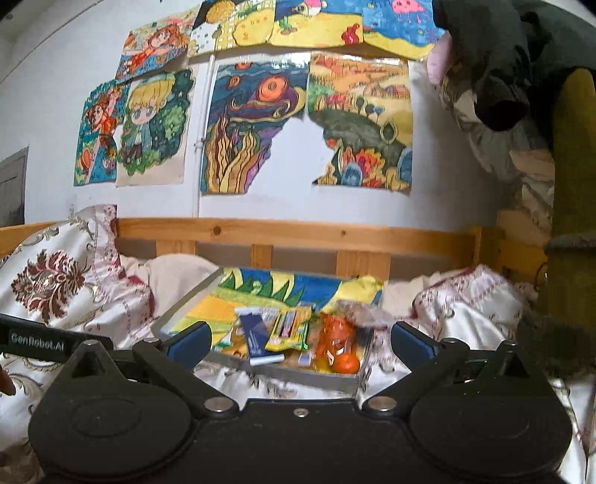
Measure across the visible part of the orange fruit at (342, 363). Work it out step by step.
True size ~ 3.3 cm
Edge pixels: (333, 363), (360, 363)
Apparent size = 360 - 333 = 27 px
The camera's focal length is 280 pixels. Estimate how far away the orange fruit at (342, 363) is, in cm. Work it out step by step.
Distance from the camera = focal length * true size / apparent size = 280 * 3.3 / 27 = 34.2 cm
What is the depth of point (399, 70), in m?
0.576
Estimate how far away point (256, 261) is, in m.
0.626
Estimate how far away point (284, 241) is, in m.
0.609
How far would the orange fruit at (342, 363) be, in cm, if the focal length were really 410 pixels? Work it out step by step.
Distance from the camera = focal length * true size / apparent size = 410 * 3.3 / 27 = 50.1 cm
